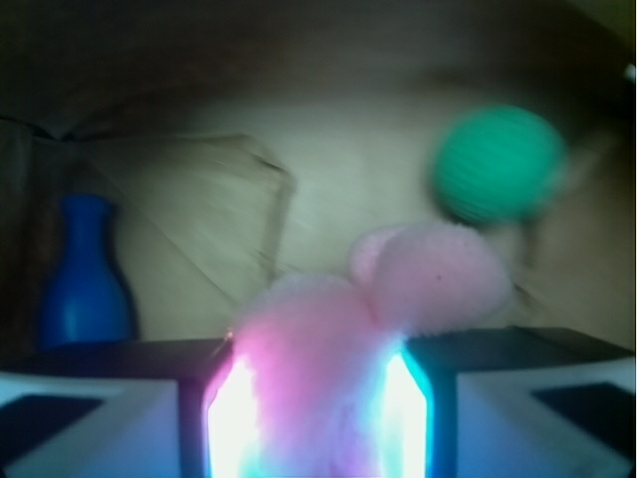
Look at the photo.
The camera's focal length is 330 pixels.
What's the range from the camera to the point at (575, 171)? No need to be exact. 114 millimeters
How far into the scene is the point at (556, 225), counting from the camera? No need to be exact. 113 millimeters
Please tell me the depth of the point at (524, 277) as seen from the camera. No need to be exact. 112 millimeters
